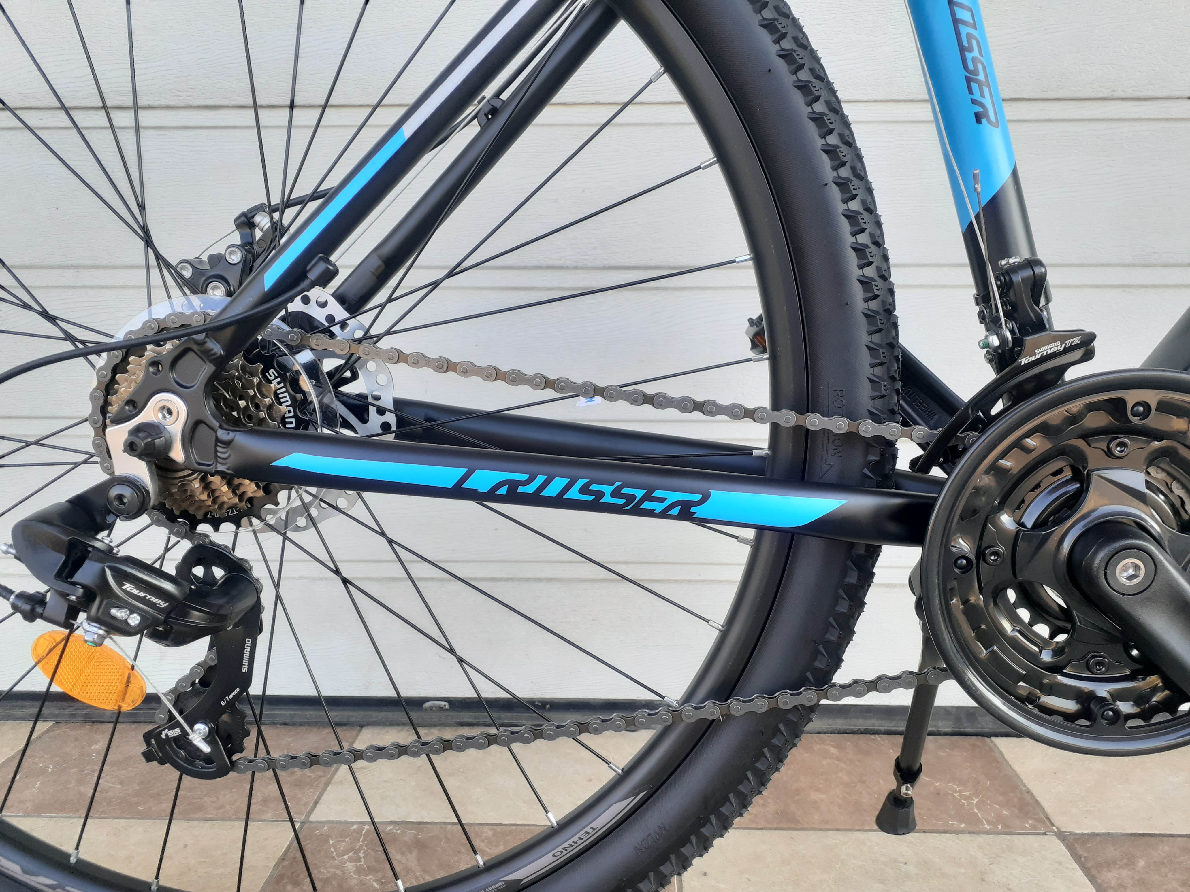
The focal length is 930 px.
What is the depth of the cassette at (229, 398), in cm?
47.6
